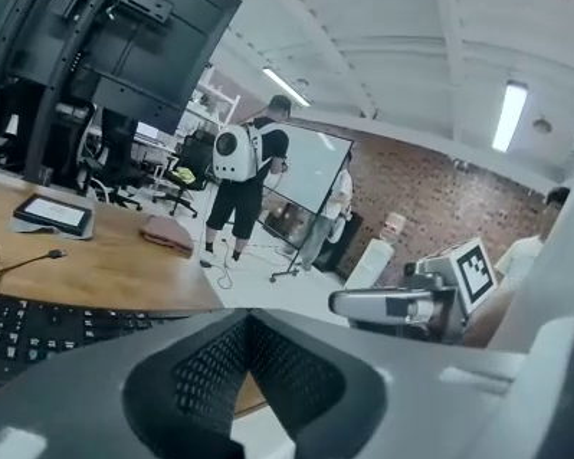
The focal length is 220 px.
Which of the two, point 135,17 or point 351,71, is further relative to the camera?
point 351,71

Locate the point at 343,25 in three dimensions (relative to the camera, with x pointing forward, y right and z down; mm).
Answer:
(1817, 715, -2215)

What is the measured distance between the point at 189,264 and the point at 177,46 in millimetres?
787

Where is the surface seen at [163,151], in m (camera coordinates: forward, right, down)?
(2.561, -1.686, -1.063)

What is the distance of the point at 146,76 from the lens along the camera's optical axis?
55.8 cm

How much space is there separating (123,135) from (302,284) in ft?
8.002

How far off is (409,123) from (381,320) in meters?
4.020

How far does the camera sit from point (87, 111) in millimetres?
976

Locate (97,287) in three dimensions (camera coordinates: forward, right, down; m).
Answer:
(0.268, -0.299, 0.102)

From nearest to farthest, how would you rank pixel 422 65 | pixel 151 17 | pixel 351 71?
1. pixel 151 17
2. pixel 422 65
3. pixel 351 71

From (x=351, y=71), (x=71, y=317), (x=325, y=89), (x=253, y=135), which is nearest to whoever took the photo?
(x=71, y=317)

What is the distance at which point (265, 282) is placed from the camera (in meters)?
2.206

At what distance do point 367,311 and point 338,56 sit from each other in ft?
10.601

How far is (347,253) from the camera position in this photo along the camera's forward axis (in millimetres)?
3503

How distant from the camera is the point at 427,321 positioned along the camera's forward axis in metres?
0.224

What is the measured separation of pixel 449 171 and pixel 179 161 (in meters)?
3.892

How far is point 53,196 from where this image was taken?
0.358 metres

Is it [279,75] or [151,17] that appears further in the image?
[279,75]

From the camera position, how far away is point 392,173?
3281 millimetres

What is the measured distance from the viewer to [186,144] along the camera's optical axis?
265.8 centimetres

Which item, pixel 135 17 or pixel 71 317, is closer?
pixel 71 317

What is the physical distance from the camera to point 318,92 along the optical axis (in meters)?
3.727

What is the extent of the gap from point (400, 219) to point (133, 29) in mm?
3327
